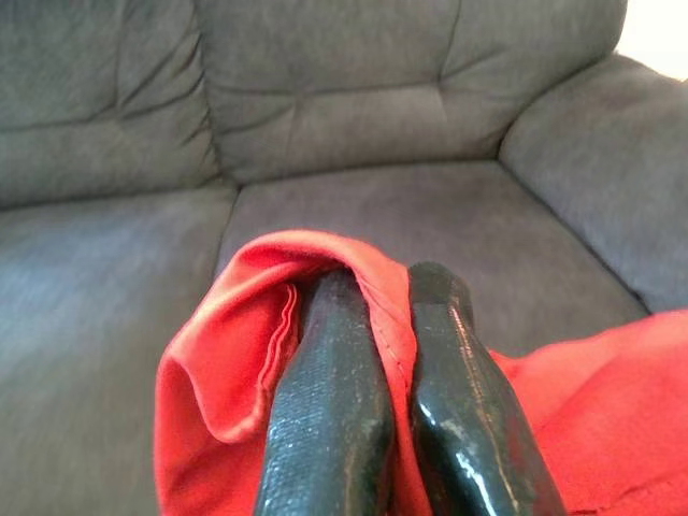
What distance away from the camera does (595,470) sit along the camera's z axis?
84 millimetres

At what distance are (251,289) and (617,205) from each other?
55.9 cm

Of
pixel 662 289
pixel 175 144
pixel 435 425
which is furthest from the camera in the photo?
pixel 175 144

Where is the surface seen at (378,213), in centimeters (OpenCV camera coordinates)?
(4.4, -6.2, 60.7)

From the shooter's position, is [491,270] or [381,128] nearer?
[491,270]

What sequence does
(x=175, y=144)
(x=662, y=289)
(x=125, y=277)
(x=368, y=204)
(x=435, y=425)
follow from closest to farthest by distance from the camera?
(x=435, y=425), (x=662, y=289), (x=125, y=277), (x=368, y=204), (x=175, y=144)

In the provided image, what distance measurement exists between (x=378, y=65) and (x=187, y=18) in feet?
1.008

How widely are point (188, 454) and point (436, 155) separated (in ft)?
2.341

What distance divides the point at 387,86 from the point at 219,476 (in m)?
0.699

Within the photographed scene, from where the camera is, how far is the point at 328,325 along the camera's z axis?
6.6cm

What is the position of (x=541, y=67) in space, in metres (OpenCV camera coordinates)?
(0.318, -0.313, 0.708)

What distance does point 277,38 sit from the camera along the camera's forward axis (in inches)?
26.59

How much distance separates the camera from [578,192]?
57.5 centimetres

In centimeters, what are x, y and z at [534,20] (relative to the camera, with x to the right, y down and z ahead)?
(29.6, -37.5, 68.2)

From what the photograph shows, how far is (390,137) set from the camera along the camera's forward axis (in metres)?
0.727

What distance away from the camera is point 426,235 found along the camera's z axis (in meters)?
0.554

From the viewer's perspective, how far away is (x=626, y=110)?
605mm

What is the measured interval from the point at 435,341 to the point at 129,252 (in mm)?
602

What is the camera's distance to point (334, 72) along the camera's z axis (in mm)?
692

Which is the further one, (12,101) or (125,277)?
(12,101)

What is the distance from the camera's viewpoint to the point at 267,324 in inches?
3.61

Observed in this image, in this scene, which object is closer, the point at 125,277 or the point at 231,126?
the point at 125,277

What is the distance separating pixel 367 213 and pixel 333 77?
0.247 m
